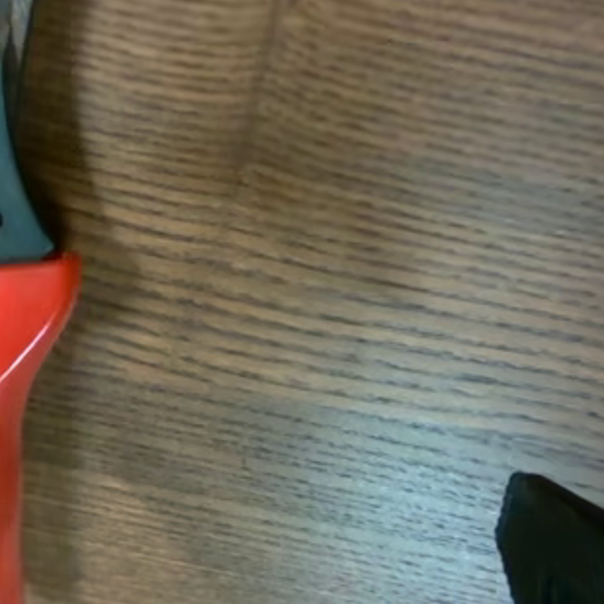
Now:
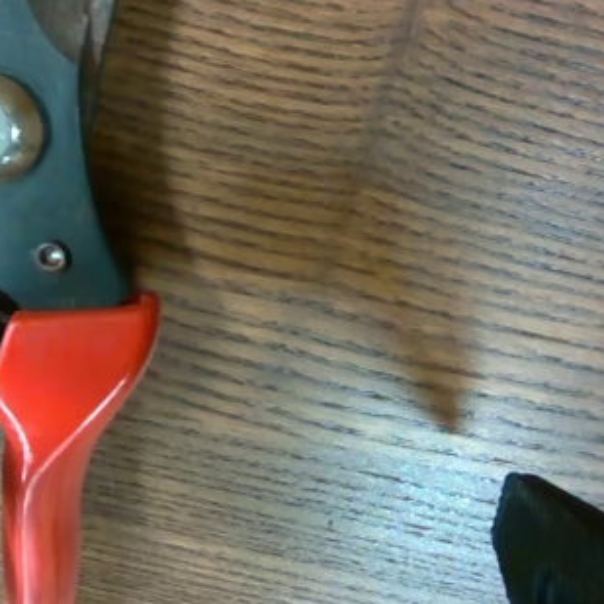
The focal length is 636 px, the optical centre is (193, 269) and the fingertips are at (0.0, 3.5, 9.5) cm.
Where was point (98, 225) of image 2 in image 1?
[24, 192]
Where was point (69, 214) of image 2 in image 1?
out of view
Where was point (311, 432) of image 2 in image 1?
[221, 378]
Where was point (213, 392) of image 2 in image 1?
[133, 343]
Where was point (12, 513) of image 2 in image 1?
out of view
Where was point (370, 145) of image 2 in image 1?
[249, 127]
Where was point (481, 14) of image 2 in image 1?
[329, 20]
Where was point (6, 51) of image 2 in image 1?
out of view
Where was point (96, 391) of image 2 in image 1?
[27, 332]
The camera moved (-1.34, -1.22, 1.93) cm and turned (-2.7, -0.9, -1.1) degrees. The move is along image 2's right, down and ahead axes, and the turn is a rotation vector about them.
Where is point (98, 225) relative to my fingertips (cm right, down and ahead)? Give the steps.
Match in image 1: (24, 192)
Lens distortion: small
Corrected for the turn = (24, 192) rotated by (2.7, 0.9, 1.1) degrees = (35, 159)
Disparity in y = 159 - 225 = -66 px
Pixels from centre = 159 - 269 = -110 px
Depth = (focal length * move down - pixels from centre * move ahead) / disparity = (636 * (-1.22) - (-110) * 1.93) / (-66) = (-775.92 - (-212.3)) / (-66) = -563.62 / (-66) = 8.5 cm
Right of the camera = (x - centre x) * depth / focal length = (98 - 193) * 8.5 / 636 = -1.3 cm
Down from the camera = (y - centre y) * depth / focal length = (225 - 269) * 8.5 / 636 = -0.6 cm
Offset = (right, down, depth) - fingertips = (-1.3, -0.6, 8.5) - (0.0, 3.5, 9.5) = (-1.3, -4.1, -1.0) cm
Between the fingers? no
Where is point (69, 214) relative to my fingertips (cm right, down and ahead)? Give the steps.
Match in image 1: out of view, so can't triangulate
Estimated depth ≈ 8.4 cm
Right of the camera = (x - centre x) * depth / focal length = (69 - 193) * 8.4 / 636 = -1.6 cm
Down from the camera = (y - centre y) * depth / focal length = (214 - 269) * 8.4 / 636 = -0.7 cm
Offset = (right, down, depth) - fingertips = (-1.6, -0.7, 8.4) - (0.0, 3.5, 9.5) = (-1.6, -4.2, -1.1) cm
Between the fingers? no
